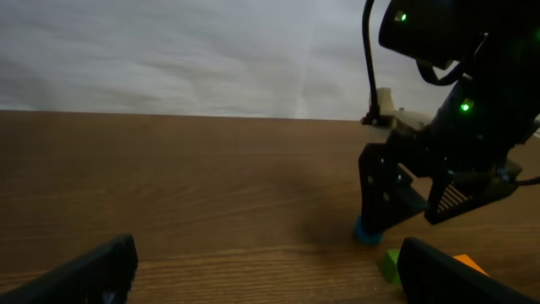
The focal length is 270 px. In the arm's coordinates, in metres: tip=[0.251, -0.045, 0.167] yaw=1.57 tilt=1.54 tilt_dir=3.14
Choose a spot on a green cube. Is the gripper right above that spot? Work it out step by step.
Green cube: at (389, 264)
Where the gripper would land: below the picture
Gap right in the picture ≈ 0.157 m
Gap up in the picture ≈ 0.145 m
Picture right, in the arm's axes = (cos(yaw), sin(yaw)) = (cos(1.57), sin(1.57)) = (0.001, 1.000)
Picture up, in the arm's axes = (-sin(yaw), cos(yaw)) = (-1.000, 0.001)
Move = gap right × picture right + gap up × picture up = 0.157 × (0.001, 1.000) + 0.145 × (-1.000, 0.001) = (-0.145, 0.157) m
Goal = tip + move = (0.251, -0.045) + (-0.145, 0.157) = (0.106, 0.112) m
Length of the move = √((-0.145)² + 0.157²) = 0.214 m
Lined up (within 0.02 m)? 0.214 ≥ 0.02, so no
